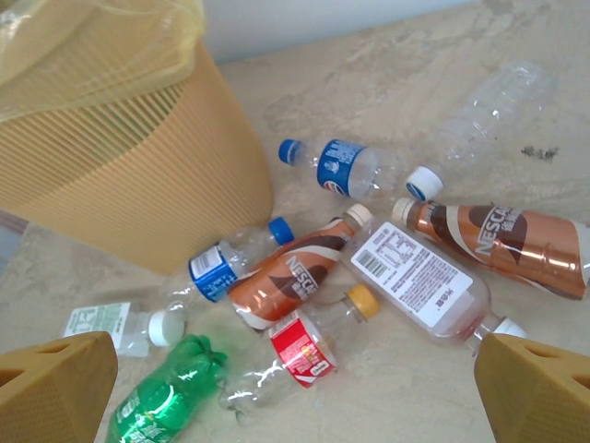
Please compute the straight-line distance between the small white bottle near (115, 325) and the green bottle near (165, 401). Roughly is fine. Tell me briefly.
approx 0.13 metres
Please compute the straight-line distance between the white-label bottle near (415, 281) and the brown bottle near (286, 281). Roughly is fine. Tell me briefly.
approx 0.11 metres
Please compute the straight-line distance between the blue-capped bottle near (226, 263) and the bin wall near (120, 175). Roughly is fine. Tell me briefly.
approx 0.14 metres
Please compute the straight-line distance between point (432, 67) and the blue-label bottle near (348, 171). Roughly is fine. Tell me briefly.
approx 0.22 metres
